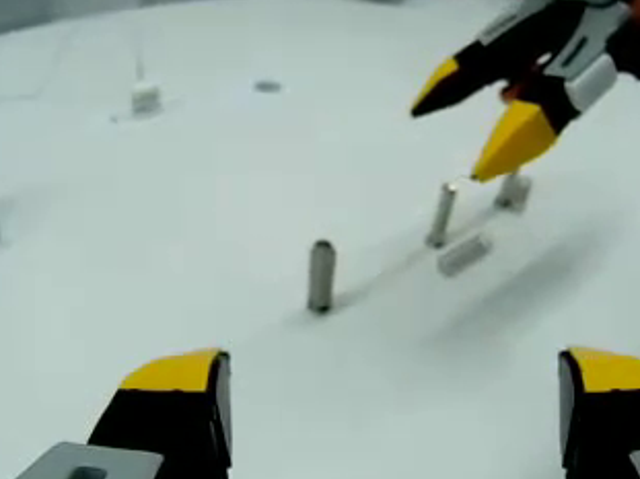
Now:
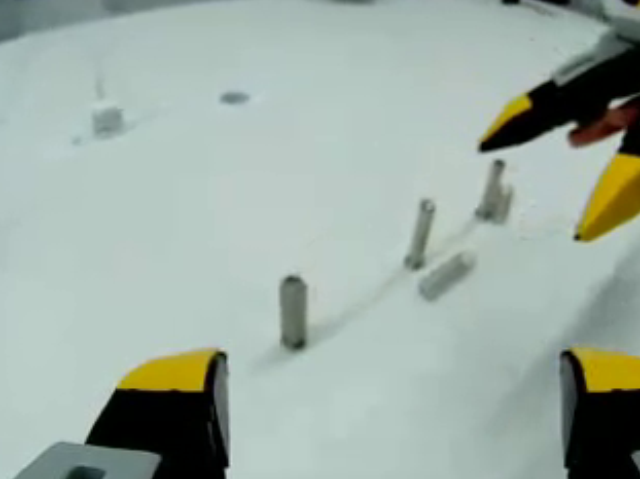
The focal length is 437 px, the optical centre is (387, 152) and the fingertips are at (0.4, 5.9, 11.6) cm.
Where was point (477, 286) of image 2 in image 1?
[494, 267]
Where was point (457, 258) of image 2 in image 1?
[476, 239]
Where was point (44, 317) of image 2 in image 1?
[76, 279]
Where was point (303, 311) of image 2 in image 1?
[330, 278]
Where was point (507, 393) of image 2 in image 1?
[519, 369]
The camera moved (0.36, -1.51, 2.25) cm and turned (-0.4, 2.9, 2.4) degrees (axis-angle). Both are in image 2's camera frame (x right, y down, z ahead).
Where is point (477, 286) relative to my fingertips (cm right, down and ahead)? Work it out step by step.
Match in image 1: (494, 267)
Lens distortion: small
Corrected for the turn = (494, 267) rotated by (0.4, -2.9, -2.4) degrees = (475, 258)
Parallax in y = 258 - 286 = -28 px
Pixels from centre = 258 - 152 = 106 px
Depth = (focal length · move down - pixels from centre · move ahead) / parallax = (437 · (-1.51) - 106 · 2.25) / (-28) = (-659.87 - 238.5) / (-28) = -898.37 / (-28) = 32.1 cm
Right of the camera ≈ 6.9 cm
Down from the camera ≈ 10.4 cm
From the fingertips = (right, down, depth) - fingertips = (6.9, 10.4, 32.1) - (0.4, 5.9, 11.6) = (6.5, 4.5, 20.5) cm
Between the fingers? no
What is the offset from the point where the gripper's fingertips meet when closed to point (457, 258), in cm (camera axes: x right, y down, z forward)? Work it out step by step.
Match in image 1: (476, 239)
Lens distortion: small
Corrected for the turn = (476, 239) rotated by (0.4, -2.9, -2.4) degrees = (457, 232)
Parallax in y = 232 - 258 = -26 px
Pixels from centre = 232 - 152 = 80 px
Depth = (focal length · move down - pixels from centre · move ahead) / parallax = (437 · (-1.51) - 80 · 2.25) / (-26) = (-659.87 - 180) / (-26) = -839.87 / (-26) = 32.3 cm
Right of the camera ≈ 5.3 cm
Down from the camera ≈ 8.1 cm
From the fingertips = (right, down, depth) - fingertips = (5.3, 8.1, 32.3) - (0.4, 5.9, 11.6) = (4.9, 2.2, 20.7) cm
Between the fingers? no
